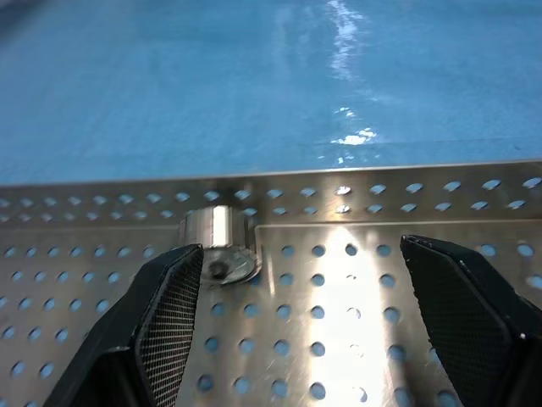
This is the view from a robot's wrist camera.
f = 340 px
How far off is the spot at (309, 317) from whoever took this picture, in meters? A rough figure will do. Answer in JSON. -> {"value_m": 0.15}
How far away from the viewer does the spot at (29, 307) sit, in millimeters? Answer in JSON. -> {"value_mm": 168}
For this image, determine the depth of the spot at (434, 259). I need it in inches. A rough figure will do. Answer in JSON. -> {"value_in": 3}
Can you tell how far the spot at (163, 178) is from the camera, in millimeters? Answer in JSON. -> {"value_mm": 158}
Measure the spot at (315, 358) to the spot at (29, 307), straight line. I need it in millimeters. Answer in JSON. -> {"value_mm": 145}
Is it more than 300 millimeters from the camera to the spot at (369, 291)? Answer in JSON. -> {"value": false}
